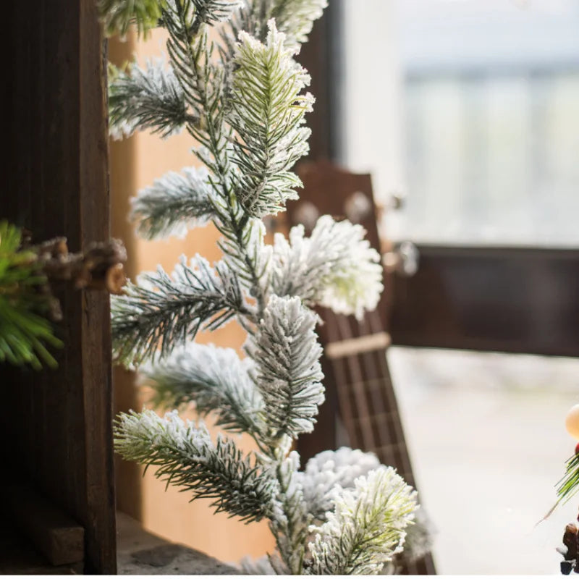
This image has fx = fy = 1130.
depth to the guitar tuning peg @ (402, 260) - 71.3 centimetres
